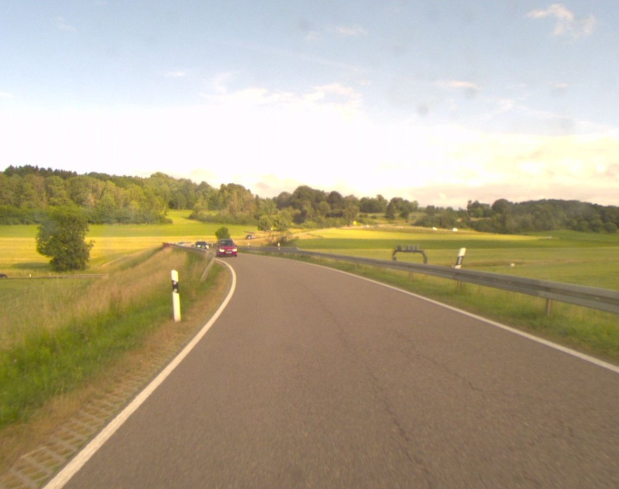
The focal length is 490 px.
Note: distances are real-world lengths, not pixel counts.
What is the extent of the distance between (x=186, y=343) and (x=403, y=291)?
8.20 metres

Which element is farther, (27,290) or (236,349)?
(27,290)

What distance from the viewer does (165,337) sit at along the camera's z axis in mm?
8947

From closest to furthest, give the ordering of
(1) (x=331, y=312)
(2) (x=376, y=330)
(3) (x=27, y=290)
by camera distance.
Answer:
(2) (x=376, y=330), (1) (x=331, y=312), (3) (x=27, y=290)

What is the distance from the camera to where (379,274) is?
2011 cm

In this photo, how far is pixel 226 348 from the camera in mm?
7992

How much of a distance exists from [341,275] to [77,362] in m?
15.1

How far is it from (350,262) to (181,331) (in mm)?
15888

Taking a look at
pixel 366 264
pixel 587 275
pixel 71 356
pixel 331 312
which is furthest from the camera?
pixel 587 275

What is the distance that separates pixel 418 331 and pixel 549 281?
2607 inches

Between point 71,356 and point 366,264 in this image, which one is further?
point 366,264

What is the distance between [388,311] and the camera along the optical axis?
11.0 metres

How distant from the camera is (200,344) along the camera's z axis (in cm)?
838

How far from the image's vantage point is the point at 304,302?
13242 mm

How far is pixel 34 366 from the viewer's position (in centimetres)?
711

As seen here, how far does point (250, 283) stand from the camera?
19.7 metres

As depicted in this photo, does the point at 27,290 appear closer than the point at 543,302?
No

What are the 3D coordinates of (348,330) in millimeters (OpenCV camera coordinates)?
(716, 1590, 9089)

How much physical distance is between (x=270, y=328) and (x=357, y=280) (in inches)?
399

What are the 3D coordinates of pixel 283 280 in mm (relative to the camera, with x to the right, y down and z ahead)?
(-1092, 1498, 20802)

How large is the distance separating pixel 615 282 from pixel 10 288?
8179 cm

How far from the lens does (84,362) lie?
714cm

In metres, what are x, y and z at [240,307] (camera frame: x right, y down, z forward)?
(-1.82, 1.65, 12.91)
